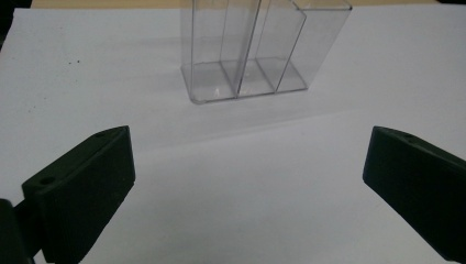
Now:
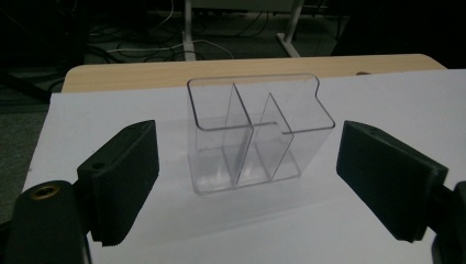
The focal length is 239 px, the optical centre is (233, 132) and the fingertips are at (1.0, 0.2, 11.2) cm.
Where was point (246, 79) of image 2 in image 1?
out of view
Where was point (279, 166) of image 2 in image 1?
[282, 78]
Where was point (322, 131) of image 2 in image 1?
[338, 13]
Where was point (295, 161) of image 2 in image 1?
[299, 74]
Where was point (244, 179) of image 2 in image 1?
[246, 91]
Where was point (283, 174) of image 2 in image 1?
[288, 86]
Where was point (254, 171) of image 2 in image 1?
[256, 83]
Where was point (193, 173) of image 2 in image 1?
[189, 84]
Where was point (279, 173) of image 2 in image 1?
[284, 85]
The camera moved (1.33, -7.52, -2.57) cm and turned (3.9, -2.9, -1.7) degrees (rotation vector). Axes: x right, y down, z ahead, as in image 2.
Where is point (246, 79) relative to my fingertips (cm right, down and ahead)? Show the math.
In image 1: out of view, so can't triangulate
Depth by eye ~ 22.1 cm
Right of the camera = (x - centre x) * depth / focal length = (246 - 233) * 22.1 / 239 = 1.2 cm
Down from the camera = (y - centre y) * depth / focal length = (79 - 132) * 22.1 / 239 = -4.9 cm
From the fingertips = (right, down, depth) - fingertips = (1.2, -4.9, 22.1) - (1.0, 0.2, 11.2) = (0.2, -5.1, 10.9) cm
Is that point where the fingertips would close? no
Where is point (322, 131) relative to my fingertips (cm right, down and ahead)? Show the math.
In image 1: (338, 13)
Lens distortion: small
With the camera's turn undone = (338, 13) rotated by (-3.9, 2.9, 1.7) degrees = (353, 33)
Shift in y = 33 - 131 = -98 px
Pixels from centre = 33 - 132 = -99 px
Depth = (focal length * move down - pixels from centre * move ahead) / shift = (239 * (-7.52) - (-99) * (-2.57)) / (-98) = (-1797.28 - 254.43) / (-98) = -2051.71 / (-98) = 20.9 cm
Right of the camera = (x - centre x) * depth / focal length = (322 - 233) * 20.9 / 239 = 7.8 cm
Down from the camera = (y - centre y) * depth / focal length = (131 - 132) * 20.9 / 239 = -0.1 cm
From the fingertips = (right, down, depth) - fingertips = (7.8, -0.1, 20.9) - (1.0, 0.2, 11.2) = (6.8, -0.3, 9.7) cm
Is that point where the fingertips would close? no
